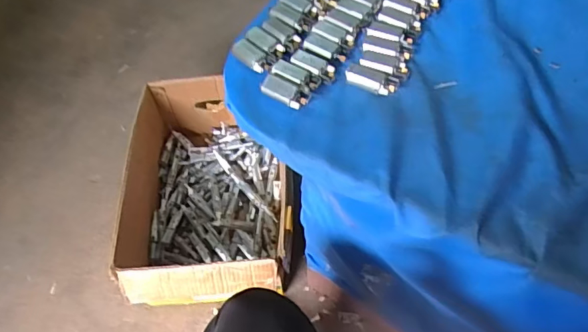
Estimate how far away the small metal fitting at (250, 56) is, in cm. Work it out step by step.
Edge pixels: (232, 45), (264, 69)
Actual size ≈ 3.8 cm
Size in pixels = √((264 − 232)² + (69 − 45)²) = 40 px
Focal length ≈ 480 px
Depth = focal length × actual size ÷ size in pixels = 480 × 3.8 ÷ 40 = 45.6 cm
